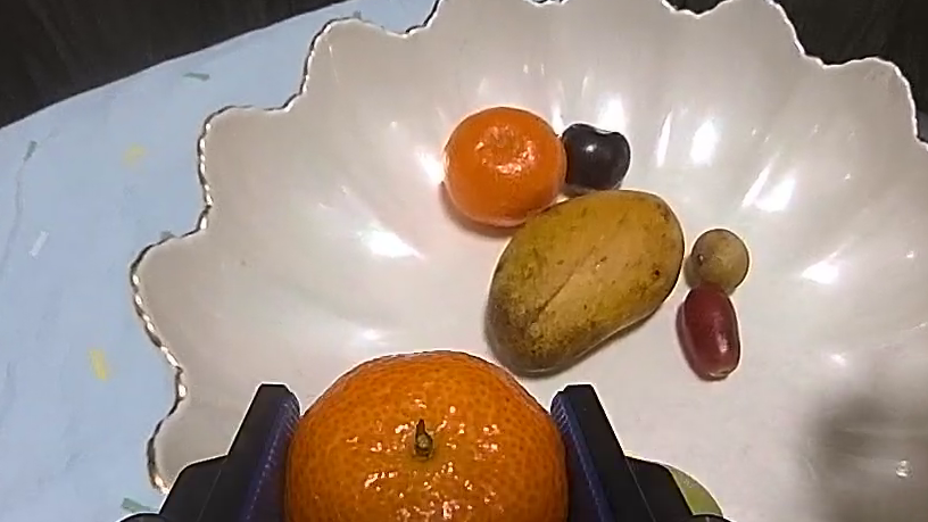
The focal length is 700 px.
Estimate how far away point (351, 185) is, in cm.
25.9
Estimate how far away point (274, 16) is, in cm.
64.1
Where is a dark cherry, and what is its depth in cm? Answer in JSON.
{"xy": [595, 154], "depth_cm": 26.1}
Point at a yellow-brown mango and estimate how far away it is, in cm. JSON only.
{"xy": [587, 279], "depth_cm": 21.1}
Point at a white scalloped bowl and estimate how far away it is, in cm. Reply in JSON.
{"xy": [263, 248], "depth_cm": 22.7}
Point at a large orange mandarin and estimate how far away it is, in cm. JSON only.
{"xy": [428, 504], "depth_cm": 8.9}
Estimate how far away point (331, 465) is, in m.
0.09
